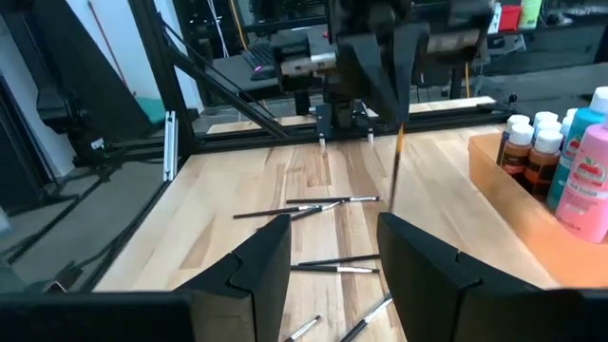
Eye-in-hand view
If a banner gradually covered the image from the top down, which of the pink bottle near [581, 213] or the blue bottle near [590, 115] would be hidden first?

The blue bottle.

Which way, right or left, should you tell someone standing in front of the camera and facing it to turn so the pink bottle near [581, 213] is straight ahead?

Left.

